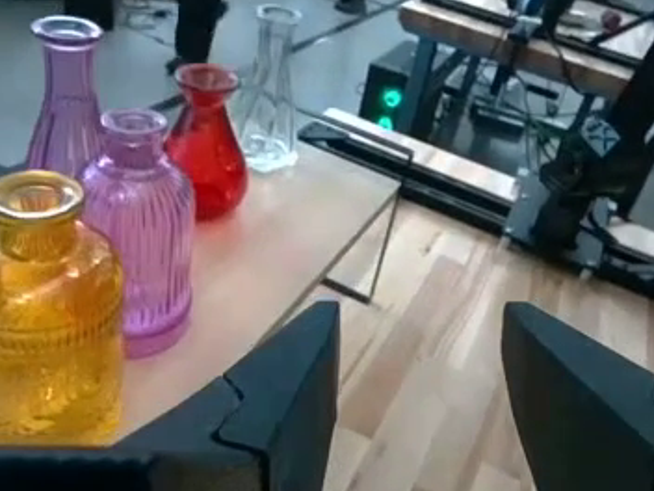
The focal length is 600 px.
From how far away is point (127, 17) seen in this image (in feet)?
11.859

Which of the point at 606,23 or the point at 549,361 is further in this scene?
the point at 606,23

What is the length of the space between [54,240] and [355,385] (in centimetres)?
35.7

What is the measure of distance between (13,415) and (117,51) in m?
3.286

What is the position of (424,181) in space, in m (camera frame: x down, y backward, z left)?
(-0.091, -0.839, -0.138)

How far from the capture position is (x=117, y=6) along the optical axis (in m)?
3.648

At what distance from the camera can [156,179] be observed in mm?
297

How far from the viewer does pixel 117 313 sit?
0.260 meters

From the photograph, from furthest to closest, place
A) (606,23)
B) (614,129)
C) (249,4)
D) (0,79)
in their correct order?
(249,4), (0,79), (606,23), (614,129)

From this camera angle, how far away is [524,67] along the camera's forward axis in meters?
1.665

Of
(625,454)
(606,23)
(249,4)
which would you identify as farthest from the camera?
(249,4)

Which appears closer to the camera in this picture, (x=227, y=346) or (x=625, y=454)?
(x=625, y=454)

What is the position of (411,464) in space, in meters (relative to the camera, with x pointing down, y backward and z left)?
(0.174, -0.483, -0.068)

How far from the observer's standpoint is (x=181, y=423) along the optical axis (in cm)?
6.5

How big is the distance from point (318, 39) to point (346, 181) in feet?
11.862

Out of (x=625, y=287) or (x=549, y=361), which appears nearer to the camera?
(x=549, y=361)

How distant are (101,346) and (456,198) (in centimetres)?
63.6

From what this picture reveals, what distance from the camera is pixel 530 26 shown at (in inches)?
65.73

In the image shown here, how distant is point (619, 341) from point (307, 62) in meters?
3.204

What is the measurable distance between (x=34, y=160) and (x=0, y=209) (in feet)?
0.444

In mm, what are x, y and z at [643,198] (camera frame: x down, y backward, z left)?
(-238, -2887, -1589)

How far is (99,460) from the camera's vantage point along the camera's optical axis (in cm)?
3.7

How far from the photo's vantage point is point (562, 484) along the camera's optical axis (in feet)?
0.265
